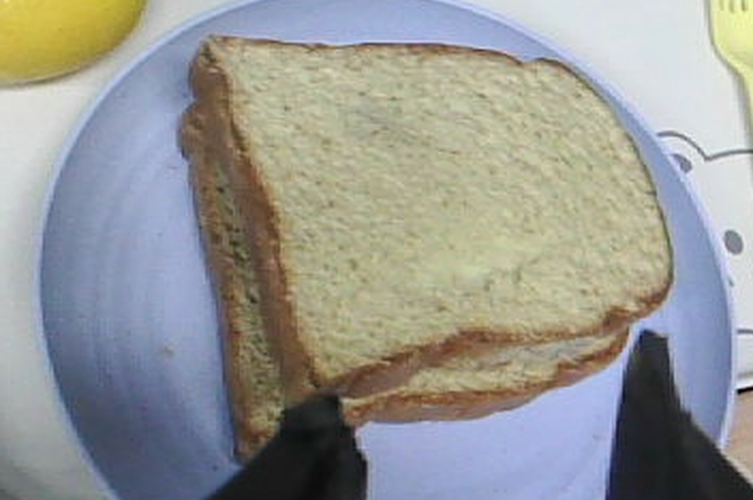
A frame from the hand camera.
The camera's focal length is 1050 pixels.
Can you tell how far the bread @ x=433, y=221 is from the camera?
Answer: About 299 mm.
Is the breadth of the bread @ x=433, y=221 smaller than 110 mm? Write 1 for yes and 0 for no.
Answer: 0
